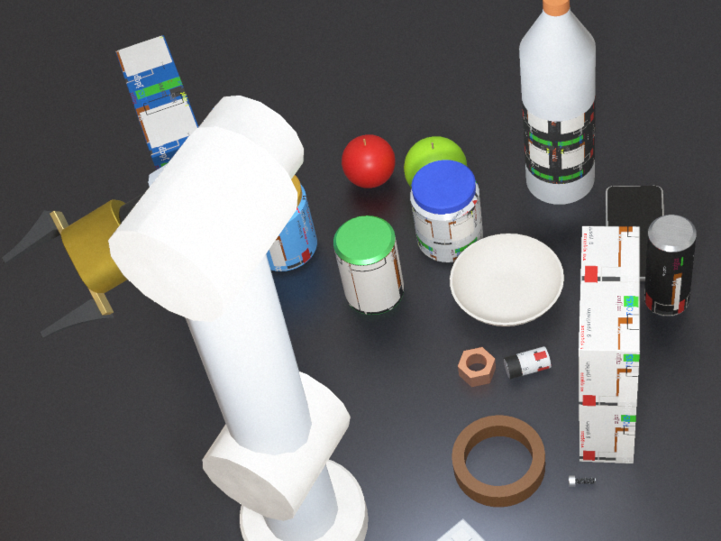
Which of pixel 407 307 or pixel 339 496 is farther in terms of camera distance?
pixel 407 307

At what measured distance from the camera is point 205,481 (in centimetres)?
156.3

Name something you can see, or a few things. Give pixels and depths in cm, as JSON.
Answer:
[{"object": "nut", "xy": [473, 359], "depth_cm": 160.4}, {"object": "can", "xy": [369, 264], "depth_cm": 158.8}]

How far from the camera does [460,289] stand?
5.432ft

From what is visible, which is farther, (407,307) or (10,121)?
(10,121)

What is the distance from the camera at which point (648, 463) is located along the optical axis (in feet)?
4.933

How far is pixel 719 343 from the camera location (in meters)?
1.584

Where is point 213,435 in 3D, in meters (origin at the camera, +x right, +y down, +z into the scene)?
(-0.173, 0.194, 1.599)

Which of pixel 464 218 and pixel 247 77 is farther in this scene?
pixel 247 77

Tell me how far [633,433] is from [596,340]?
164 mm

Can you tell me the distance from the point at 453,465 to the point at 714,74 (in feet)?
2.281

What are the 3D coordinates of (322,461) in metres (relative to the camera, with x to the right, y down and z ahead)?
(-0.038, 0.189, 1.347)

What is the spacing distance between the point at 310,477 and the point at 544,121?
1.799 feet

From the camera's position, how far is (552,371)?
159.1cm

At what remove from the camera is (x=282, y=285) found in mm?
1719

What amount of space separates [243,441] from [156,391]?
0.377 m

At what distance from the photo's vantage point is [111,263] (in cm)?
135.6

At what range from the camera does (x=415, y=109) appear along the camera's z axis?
73.74 inches
